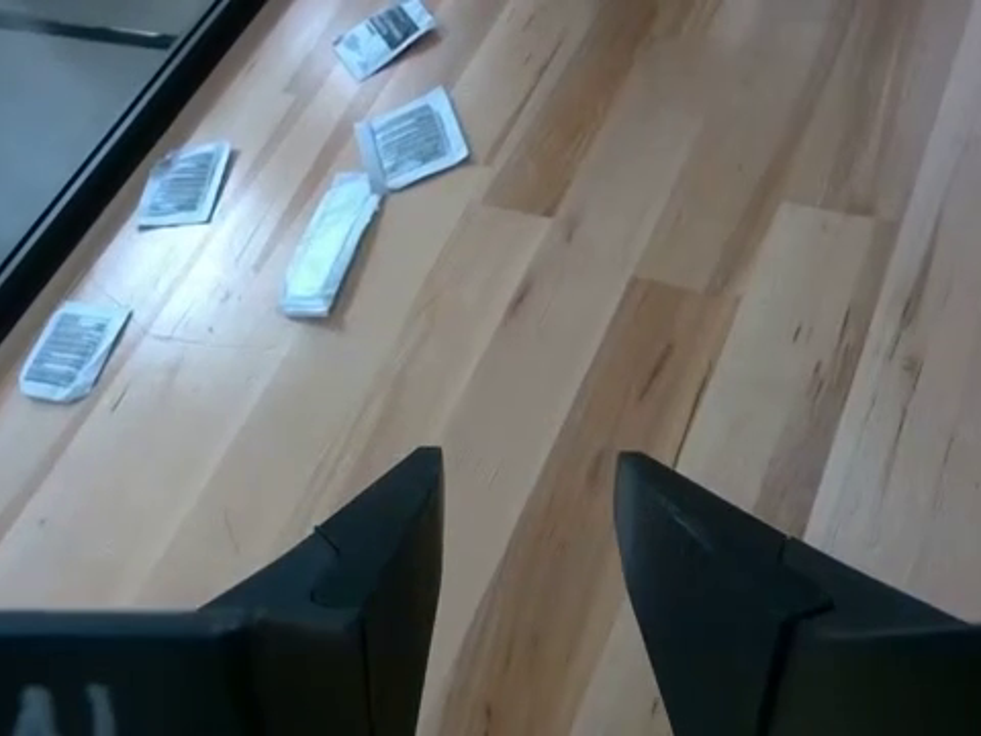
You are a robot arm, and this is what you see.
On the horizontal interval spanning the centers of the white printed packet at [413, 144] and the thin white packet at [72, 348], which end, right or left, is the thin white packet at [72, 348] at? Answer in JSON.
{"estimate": "left"}
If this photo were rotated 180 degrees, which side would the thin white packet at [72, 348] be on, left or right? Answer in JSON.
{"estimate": "right"}
